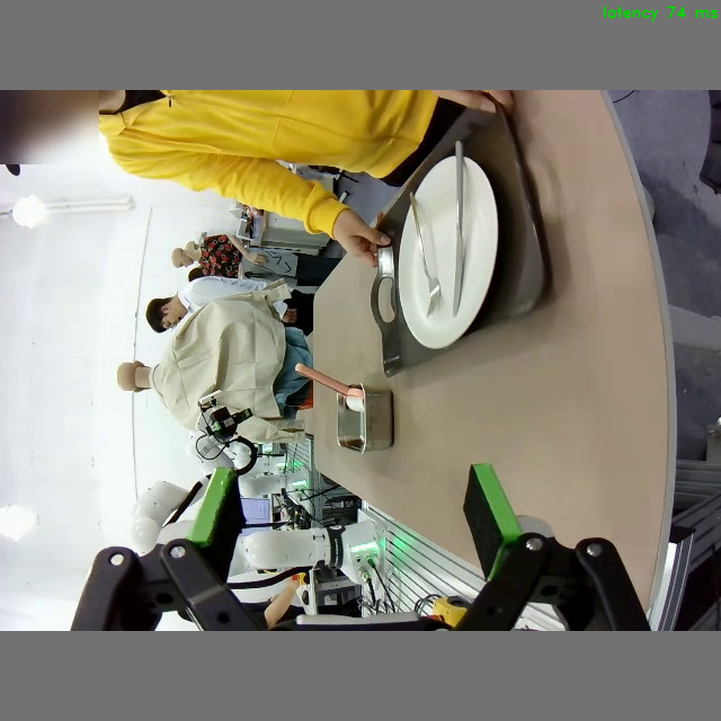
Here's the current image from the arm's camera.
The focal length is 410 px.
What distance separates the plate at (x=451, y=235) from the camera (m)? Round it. I'd estimate 0.51 meters.
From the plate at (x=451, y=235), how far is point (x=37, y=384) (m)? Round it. Somewhere around 4.45 meters.
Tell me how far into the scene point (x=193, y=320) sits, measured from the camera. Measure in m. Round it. Its depth is about 1.90 meters.
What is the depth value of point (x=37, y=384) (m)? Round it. It's roughly 3.28 meters from the lens.
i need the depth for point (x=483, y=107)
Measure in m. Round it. The camera is 0.42 meters from point (x=483, y=107).
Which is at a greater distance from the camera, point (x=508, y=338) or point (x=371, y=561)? The farther one is point (x=371, y=561).
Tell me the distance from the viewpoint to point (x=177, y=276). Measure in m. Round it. Roughly 3.85 meters from the viewpoint.
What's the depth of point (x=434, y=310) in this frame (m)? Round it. It's about 0.56 meters away.
